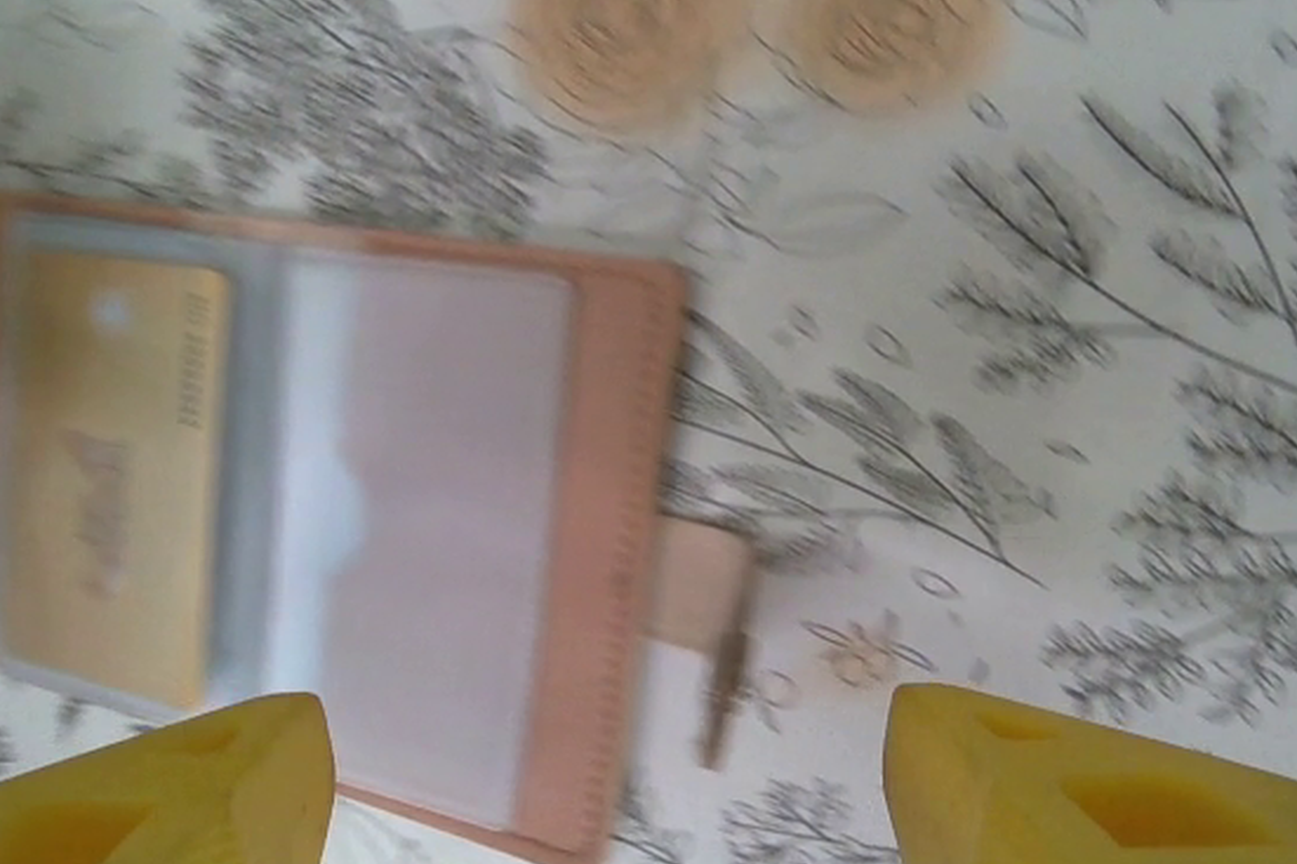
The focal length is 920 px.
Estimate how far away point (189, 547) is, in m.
0.187
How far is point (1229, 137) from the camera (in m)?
0.124
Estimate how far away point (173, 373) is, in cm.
18.7
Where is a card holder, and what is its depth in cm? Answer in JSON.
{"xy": [368, 490], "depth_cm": 17.3}
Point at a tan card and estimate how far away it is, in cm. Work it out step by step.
Location: (102, 592)
Edges: (94, 682), (126, 259)
Size in pixels = √((126 − 94)² + (682 − 259)²) = 424 px
Actual size ≈ 9.1 cm
Distance from the camera = focal length × actual size ÷ size in pixels = 920 × 9.1 ÷ 424 = 19.7 cm
